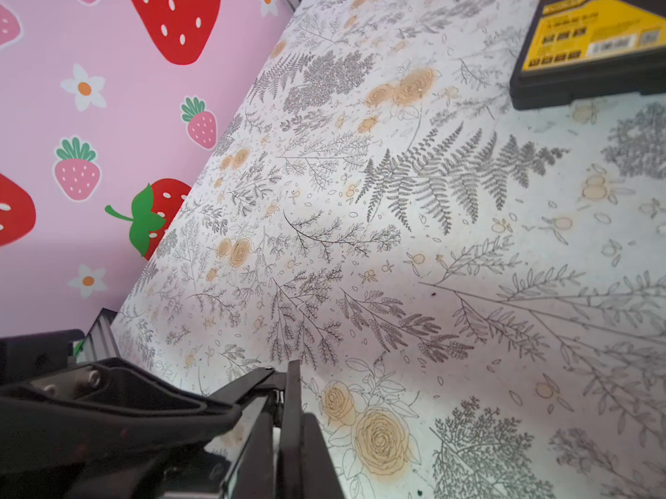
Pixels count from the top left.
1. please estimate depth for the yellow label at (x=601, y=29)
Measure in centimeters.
20.0 cm
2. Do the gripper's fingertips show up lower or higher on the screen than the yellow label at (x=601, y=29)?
lower
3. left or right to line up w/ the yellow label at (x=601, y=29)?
right
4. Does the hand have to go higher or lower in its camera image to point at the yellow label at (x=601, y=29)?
up
